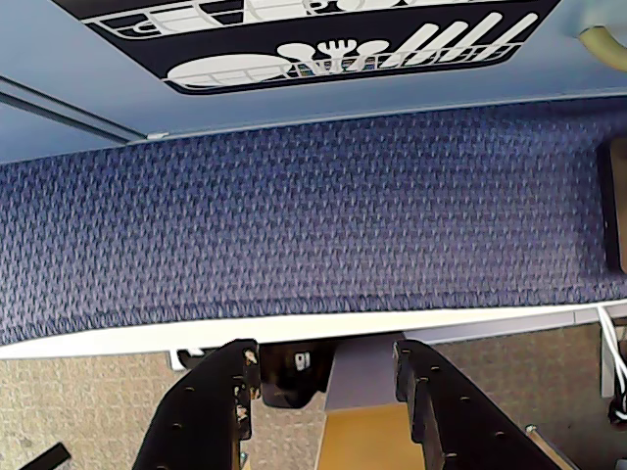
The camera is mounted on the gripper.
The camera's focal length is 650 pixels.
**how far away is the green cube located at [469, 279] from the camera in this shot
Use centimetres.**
Can't see any green cube.

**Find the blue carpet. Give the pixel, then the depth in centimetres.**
[323, 215], 28.8 cm

